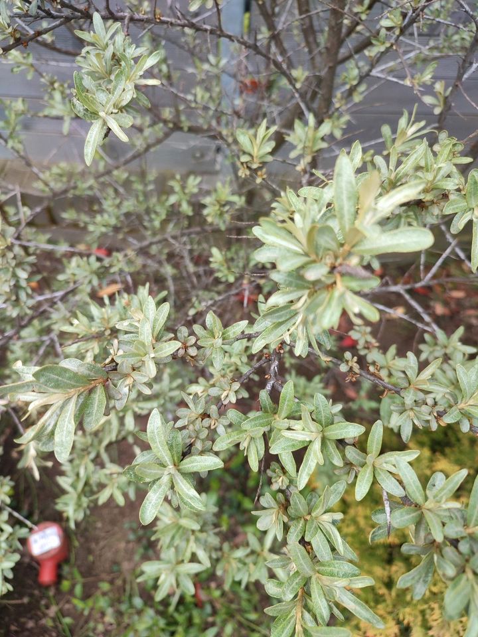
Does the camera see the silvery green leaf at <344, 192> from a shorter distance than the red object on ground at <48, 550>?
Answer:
yes
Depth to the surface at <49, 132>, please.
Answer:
83.1 cm
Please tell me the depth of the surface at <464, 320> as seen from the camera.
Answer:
83.2 cm
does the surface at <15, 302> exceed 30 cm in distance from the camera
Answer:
yes
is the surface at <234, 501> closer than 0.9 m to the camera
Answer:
yes
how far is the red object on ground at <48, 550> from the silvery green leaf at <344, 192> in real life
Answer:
59.0 cm
